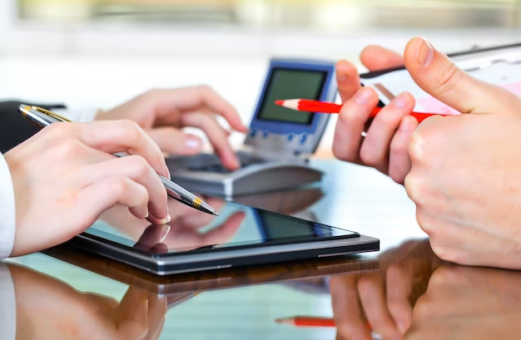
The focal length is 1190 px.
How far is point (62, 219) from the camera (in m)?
0.667
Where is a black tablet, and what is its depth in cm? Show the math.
Position in the image: (217, 238)
Opposite edges: (70, 241), (374, 238)
Size in pixels = √((374 − 70)² + (241 − 238)²) = 304 px
Actual size ≈ 17.7 cm
Depth = focal length × actual size ÷ size in pixels = 1190 × 17.7 ÷ 304 = 69.3 cm
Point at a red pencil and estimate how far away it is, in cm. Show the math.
Position in the image: (334, 107)
Opposite edges: (275, 102), (444, 114)
Size in pixels = √((444 − 275)² + (114 − 102)²) = 169 px
Actual size ≈ 11.5 cm
Depth = focal length × actual size ÷ size in pixels = 1190 × 11.5 ÷ 169 = 81.0 cm
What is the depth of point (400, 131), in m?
0.814
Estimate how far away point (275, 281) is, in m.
0.654
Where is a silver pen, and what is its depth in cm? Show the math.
Position in the image: (168, 184)
Opposite edges: (22, 105), (216, 213)
Size in pixels = √((216 − 22)² + (213 − 105)²) = 222 px
Actual size ≈ 14.0 cm
Depth = focal length × actual size ÷ size in pixels = 1190 × 14.0 ÷ 222 = 75.0 cm
